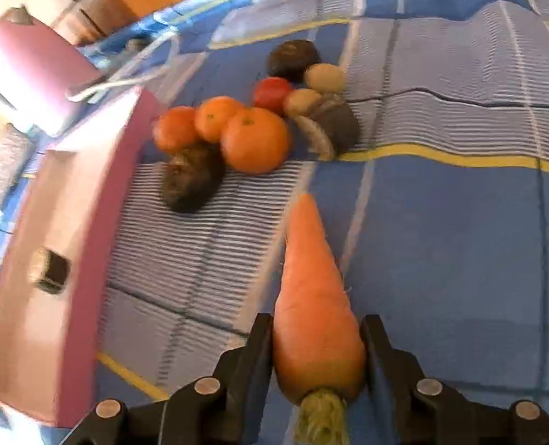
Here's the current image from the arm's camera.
What depth would a depth sensor at the camera report for the surface at (95, 31)? Tell me briefly.
The surface at (95, 31) sits about 20.6 inches away.
Estimate the distance that separates the surface at (464, 174) and the surface at (152, 12). Tell me briefly.
22.1 inches or so.
Can you tell how much farther the camera is from the surface at (464, 174) than from the surface at (217, 380)? Tell me briefly.
2.4 inches.
I need to know which of the surface at (247, 244) and the surface at (152, 12) is farther from the camera. Tell me briefly.
The surface at (152, 12), I'd say.
How far into the scene is the surface at (213, 118), counting from the camera? Tell me briefly.
Depth: 8.1 inches.
Compute the depth of the surface at (213, 432) in camera coordinates. Tell me briefly.
I'd say 2.6 inches.
Estimate the true distance between the surface at (95, 31) and the surface at (213, 118). Tell me briefly.
roughly 22.0 inches
